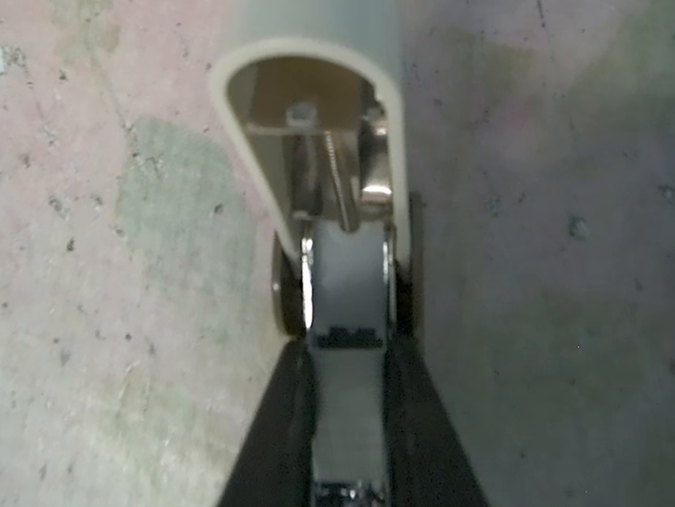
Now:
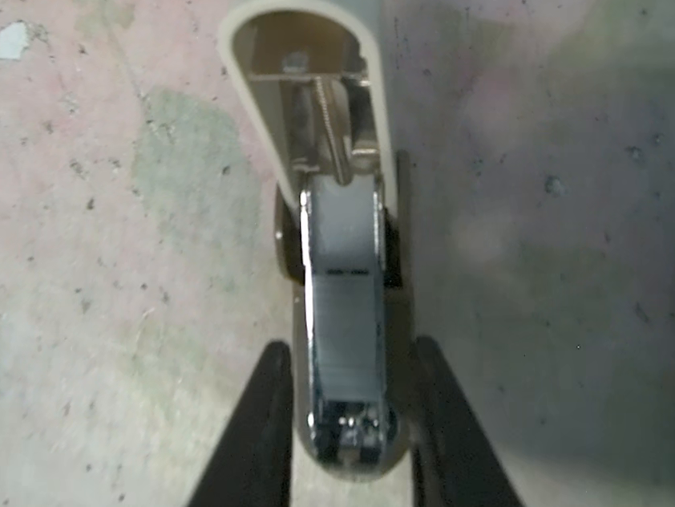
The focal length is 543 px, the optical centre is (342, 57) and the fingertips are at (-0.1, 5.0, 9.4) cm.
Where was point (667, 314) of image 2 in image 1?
out of view
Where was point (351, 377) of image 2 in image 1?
[356, 457]
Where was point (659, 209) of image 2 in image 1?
out of view
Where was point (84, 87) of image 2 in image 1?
[65, 117]
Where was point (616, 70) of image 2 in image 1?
[645, 101]
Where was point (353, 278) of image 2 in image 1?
[357, 341]
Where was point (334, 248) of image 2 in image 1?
[338, 302]
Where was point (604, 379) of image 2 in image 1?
[637, 445]
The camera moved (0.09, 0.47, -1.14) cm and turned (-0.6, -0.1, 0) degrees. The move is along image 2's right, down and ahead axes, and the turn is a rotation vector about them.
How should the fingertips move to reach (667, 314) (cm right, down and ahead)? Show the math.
Match in image 1: out of view, so can't triangulate
Estimated depth: about 12.0 cm
Right of the camera: about 7.2 cm
Down from the camera: about 5.3 cm
Offset = (right, down, depth) - fingertips = (7.2, 5.3, 12.0) - (-0.1, 5.0, 9.4) = (7.3, 0.3, 2.6) cm
Between the fingers? no
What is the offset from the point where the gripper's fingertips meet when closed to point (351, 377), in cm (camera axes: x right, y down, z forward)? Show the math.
Match in image 1: (356, 457)
Lens distortion: small
Corrected for the turn = (356, 457) rotated by (0.6, 0.1, 0) degrees = (357, 448)
Parallax in y = 448 - 377 = 71 px
Pixels from centre = 448 - 57 = 391 px
Depth = (focal length * move down - pixels from centre * move ahead) / parallax = (543 * 0.47 - 391 * (-1.14)) / 71 = (255.21 - (-445.74)) / 71 = 700.95 / 71 = 9.9 cm
Right of the camera: about 0.2 cm
Down from the camera: about 5.4 cm
Offset = (right, down, depth) - fingertips = (0.2, 5.4, 9.9) - (-0.1, 5.0, 9.4) = (0.3, 0.4, 0.5) cm
Between the fingers? yes
